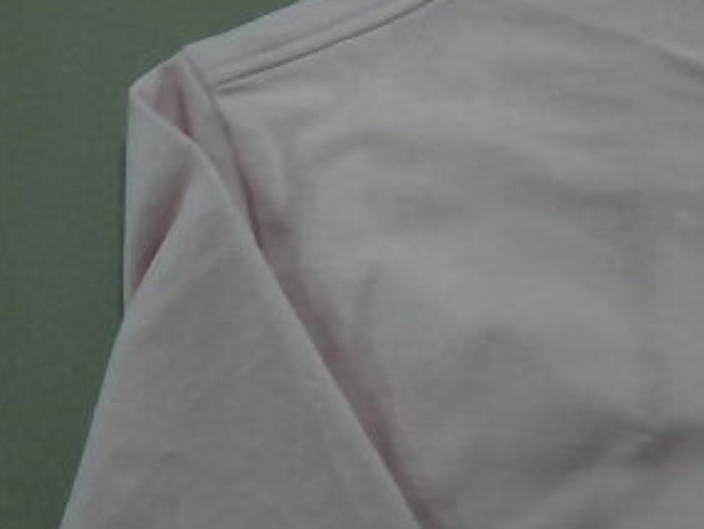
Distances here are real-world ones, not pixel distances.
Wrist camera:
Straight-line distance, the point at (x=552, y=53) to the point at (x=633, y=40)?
1.9 cm
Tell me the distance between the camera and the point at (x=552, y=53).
26.3 cm
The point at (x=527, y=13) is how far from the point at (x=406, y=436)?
10.3 cm
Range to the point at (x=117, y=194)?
27.8 cm
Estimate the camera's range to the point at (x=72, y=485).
25.6 cm
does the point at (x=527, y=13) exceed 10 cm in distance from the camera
Yes
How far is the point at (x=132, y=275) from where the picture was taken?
26.8 cm
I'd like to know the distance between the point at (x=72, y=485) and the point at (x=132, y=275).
4.8 cm
